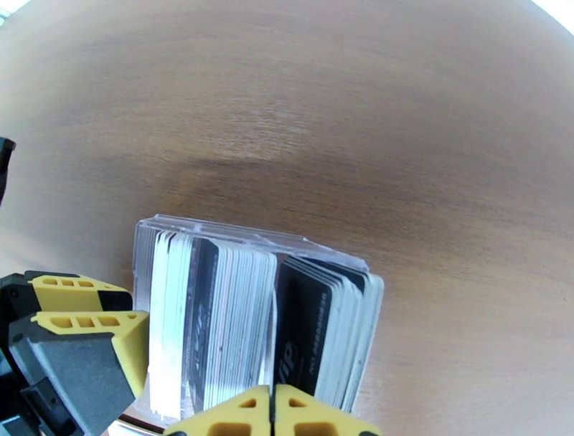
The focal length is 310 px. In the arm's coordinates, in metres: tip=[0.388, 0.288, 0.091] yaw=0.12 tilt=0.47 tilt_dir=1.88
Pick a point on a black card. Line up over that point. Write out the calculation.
Black card: pixel (301, 330)
Going straight down, the gripper lands at: (291, 375)
Error right in the picture ≈ 0.003 m
Error up in the picture ≈ 0.018 m
Picture right, in the arm's axes = (cos(yaw), sin(yaw)) = (cos(0.12), sin(0.12)) = (0.993, 0.120)
Picture up, in the arm's axes = (-sin(yaw), cos(yaw)) = (-0.120, 0.993)
Move = error right * picture right + error up * picture up = 0.003 * (0.993, 0.120) + 0.018 * (-0.120, 0.993) = (0.001, 0.018) m
Goal = tip + move = (0.388, 0.288) + (0.001, 0.018) = (0.389, 0.306) m
Length of the move = sqrt(0.001^2 + 0.018^2) = 0.018 m
Lined up before the move (within 0.02 m)? 0.018 < 0.02, so yes
